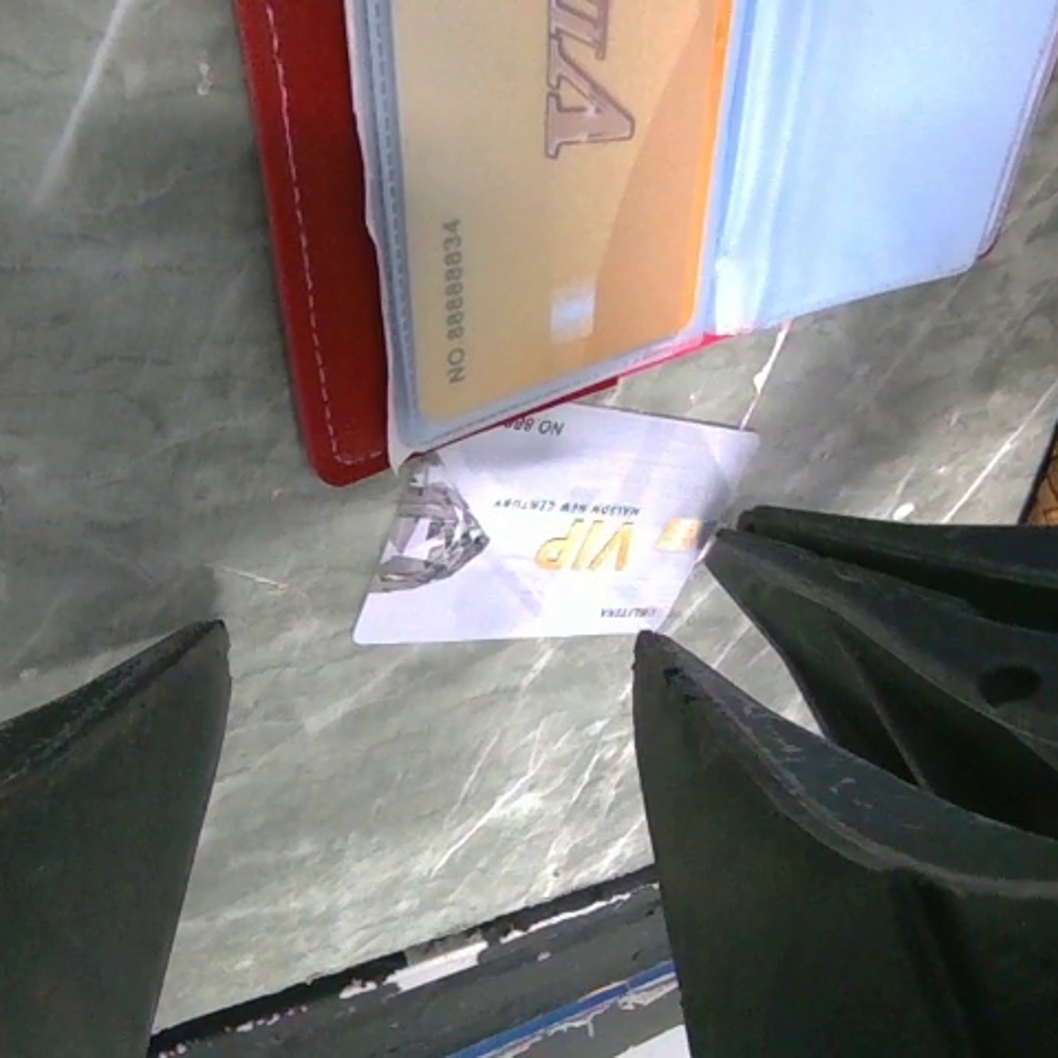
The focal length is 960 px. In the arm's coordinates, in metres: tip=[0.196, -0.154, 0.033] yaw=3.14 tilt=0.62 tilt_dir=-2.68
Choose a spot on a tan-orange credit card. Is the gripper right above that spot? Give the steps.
Tan-orange credit card: at (556, 89)
Spot straight below the gripper: (351, 558)
Offset right in the image ≈ 0.028 m
Offset up in the image ≈ 0.076 m
Image right, in the arm's axes = (cos(yaw), sin(yaw)) = (cos(3.14), sin(3.14)) = (-1.000, 0.002)
Image up, in the arm's axes = (-sin(yaw), cos(yaw)) = (-0.002, -1.000)
Move = offset right × image right + offset up × image up = 0.028 × (-1.000, 0.002) + 0.076 × (-0.002, -1.000) = (-0.028, -0.076) m
Target = tip + move = (0.196, -0.154) + (-0.028, -0.076) = (0.168, -0.230) m
Length of the move = √((-0.028)² + (-0.076)²) = 0.081 m
Lined up (within 0.02 m)? 0.081 ≥ 0.02, so no
